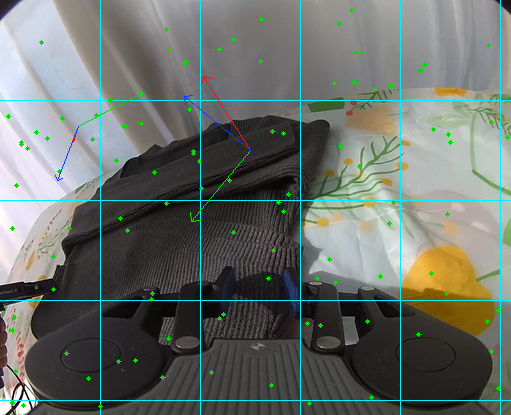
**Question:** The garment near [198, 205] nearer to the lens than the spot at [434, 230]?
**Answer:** no

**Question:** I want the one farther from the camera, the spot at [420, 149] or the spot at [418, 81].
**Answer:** the spot at [418, 81]

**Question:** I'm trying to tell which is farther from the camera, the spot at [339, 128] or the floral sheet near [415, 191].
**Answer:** the spot at [339, 128]

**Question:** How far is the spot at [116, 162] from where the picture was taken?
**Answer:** approximately 49.6 cm

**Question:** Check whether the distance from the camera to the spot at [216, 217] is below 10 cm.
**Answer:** no

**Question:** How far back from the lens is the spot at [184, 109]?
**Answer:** approximately 41.3 cm

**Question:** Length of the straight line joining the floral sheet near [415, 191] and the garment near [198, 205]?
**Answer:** approximately 22.2 cm

